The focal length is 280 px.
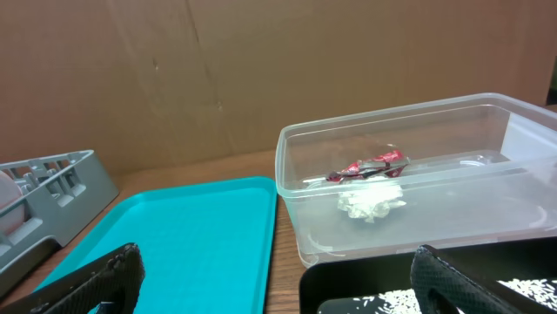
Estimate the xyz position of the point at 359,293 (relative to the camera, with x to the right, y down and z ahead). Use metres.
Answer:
(0.081, 0.134, 0.274)

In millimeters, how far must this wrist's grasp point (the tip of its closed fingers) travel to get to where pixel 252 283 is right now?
247

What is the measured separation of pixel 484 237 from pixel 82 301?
359 mm

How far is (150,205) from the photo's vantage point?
52.1 cm

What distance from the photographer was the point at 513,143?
367 mm

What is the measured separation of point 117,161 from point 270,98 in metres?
0.403

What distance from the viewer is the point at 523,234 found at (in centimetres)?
29.5

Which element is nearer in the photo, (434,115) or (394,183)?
(394,183)

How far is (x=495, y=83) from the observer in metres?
0.560

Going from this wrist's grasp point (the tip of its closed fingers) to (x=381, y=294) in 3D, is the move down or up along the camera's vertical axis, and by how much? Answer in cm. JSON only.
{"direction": "down", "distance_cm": 9.9}

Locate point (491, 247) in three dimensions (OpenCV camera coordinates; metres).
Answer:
(0.195, 0.083, 0.253)

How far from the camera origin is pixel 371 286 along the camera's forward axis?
10.69 inches

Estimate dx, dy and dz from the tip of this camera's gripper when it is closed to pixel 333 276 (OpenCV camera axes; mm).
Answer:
(56, 81, 176)

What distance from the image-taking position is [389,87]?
0.572m

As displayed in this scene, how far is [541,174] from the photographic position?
0.254m

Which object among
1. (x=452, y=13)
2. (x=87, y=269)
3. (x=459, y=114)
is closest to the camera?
(x=87, y=269)

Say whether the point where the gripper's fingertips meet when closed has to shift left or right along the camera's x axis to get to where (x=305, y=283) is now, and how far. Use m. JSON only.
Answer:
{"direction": "right", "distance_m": 0.027}

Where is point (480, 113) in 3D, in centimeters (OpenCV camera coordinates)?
(29.7, -6.1, 40.5)

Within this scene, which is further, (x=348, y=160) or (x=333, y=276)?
(x=348, y=160)

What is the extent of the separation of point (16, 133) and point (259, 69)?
59.9 centimetres

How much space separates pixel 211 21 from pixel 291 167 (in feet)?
1.066

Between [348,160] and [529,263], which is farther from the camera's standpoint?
[348,160]

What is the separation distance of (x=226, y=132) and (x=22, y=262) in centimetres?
39.8

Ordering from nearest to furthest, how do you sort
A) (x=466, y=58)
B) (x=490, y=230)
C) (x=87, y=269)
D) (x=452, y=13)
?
(x=87, y=269), (x=490, y=230), (x=452, y=13), (x=466, y=58)

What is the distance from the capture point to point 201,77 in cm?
57.7

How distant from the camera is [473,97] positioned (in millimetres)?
400

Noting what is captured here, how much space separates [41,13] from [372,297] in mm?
727
